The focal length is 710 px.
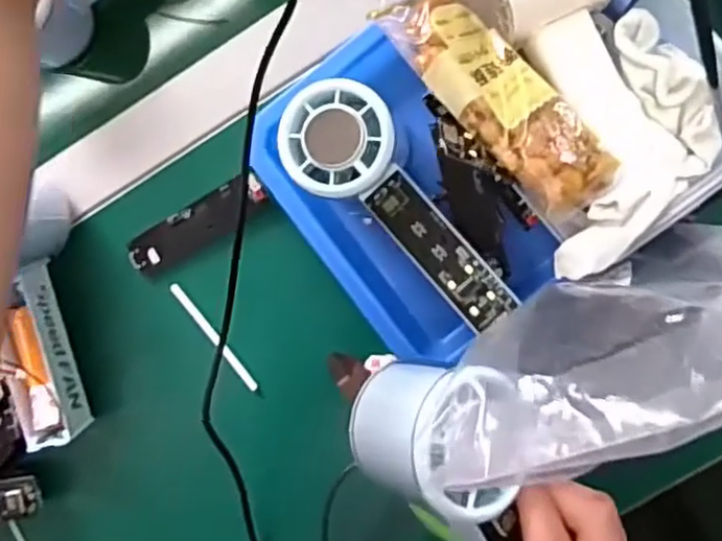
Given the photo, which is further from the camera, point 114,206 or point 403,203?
point 114,206

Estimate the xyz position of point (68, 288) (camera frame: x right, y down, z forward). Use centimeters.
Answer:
(-16.9, 0.7, 43.5)

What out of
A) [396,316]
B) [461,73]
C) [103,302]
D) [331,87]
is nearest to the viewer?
[461,73]

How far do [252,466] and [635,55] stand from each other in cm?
30.5

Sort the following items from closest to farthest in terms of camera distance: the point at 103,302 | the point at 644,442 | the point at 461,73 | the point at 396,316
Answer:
1. the point at 644,442
2. the point at 461,73
3. the point at 396,316
4. the point at 103,302

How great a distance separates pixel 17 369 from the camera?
1.364 feet

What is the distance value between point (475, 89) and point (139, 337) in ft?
0.820

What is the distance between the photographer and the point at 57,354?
43.1 cm

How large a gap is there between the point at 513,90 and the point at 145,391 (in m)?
0.282

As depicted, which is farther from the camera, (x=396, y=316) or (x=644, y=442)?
(x=396, y=316)

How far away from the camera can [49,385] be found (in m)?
0.423

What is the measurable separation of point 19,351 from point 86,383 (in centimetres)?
4.2

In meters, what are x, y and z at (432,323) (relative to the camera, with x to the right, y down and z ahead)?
(0.039, 0.026, 0.396)

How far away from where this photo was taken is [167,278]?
0.433 metres

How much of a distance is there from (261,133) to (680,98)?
0.210m

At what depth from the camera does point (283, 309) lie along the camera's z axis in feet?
1.400

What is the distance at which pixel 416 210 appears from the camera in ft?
1.146

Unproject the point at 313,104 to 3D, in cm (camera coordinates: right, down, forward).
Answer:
(-2.3, -8.3, 34.5)

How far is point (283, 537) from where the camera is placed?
43.9cm

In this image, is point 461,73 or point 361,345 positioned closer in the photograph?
point 461,73

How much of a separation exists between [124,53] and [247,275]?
0.171 m

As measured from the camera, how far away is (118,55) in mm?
453

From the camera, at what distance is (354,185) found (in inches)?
13.51
